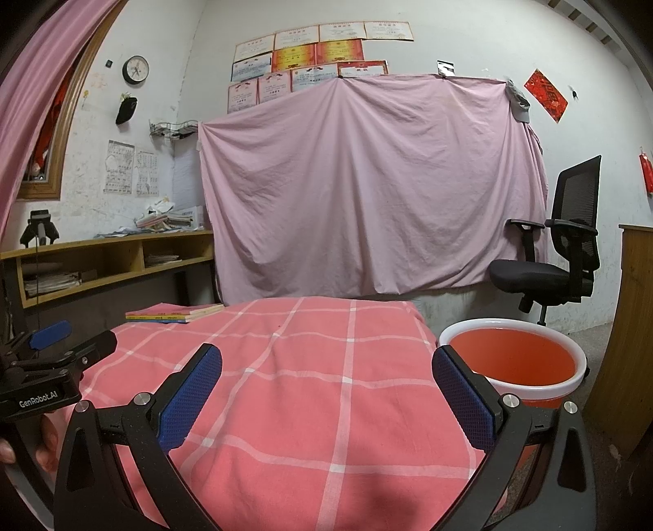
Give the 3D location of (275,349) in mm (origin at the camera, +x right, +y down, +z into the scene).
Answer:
(-60, 96, 301)

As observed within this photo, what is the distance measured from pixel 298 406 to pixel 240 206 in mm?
1214

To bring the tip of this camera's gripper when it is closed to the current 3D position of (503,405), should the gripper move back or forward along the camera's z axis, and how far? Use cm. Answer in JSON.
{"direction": "back", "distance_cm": 7.3}

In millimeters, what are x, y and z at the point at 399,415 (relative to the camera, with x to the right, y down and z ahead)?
(63, 118, 177)

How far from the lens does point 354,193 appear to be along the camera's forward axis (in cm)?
111.9

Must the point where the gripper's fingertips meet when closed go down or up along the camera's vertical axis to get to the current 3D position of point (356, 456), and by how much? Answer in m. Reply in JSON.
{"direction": "down", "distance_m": 0.090}

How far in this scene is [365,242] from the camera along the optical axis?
112.6cm

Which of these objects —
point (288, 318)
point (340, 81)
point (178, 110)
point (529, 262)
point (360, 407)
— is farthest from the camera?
point (178, 110)

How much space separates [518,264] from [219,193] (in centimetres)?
152.3

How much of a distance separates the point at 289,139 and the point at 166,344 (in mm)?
1151

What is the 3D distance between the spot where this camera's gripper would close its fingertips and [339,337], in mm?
214

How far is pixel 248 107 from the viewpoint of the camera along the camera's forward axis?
45.98 inches

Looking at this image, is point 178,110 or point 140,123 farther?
point 178,110

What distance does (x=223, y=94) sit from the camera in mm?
1178

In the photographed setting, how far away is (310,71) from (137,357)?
1.503m

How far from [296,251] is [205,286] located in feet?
2.002

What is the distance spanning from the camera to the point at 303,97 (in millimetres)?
1100

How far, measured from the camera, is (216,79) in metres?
1.165

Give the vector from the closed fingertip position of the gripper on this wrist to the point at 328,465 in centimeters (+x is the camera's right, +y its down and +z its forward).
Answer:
(0.2, 9.1, 0.1)

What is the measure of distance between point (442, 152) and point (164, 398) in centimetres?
132.2

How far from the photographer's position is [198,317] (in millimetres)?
439

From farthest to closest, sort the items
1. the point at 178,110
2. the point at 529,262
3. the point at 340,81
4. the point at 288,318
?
1. the point at 178,110
2. the point at 340,81
3. the point at 529,262
4. the point at 288,318

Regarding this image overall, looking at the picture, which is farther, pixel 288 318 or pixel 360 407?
pixel 288 318

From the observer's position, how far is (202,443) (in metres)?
0.141

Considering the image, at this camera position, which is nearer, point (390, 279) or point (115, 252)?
point (115, 252)

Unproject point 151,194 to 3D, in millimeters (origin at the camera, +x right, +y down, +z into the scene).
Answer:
(-995, -452, 1146)

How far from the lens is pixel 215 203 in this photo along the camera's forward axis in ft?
4.020
